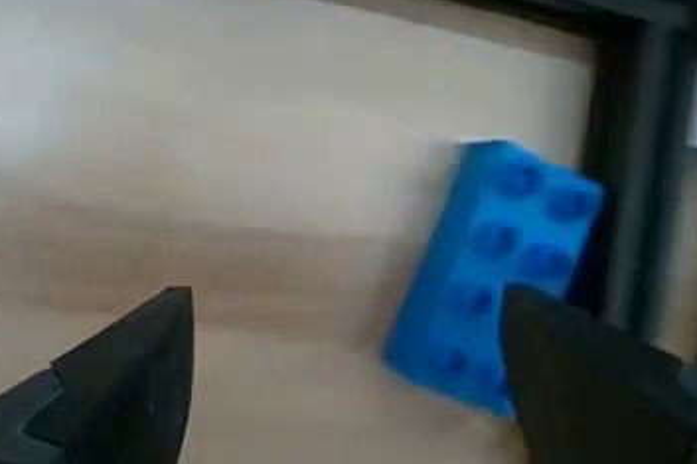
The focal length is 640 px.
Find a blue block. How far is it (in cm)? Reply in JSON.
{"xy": [494, 267], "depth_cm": 16.2}
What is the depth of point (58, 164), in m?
0.15
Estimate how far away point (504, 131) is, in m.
0.18
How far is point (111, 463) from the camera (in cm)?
7.1
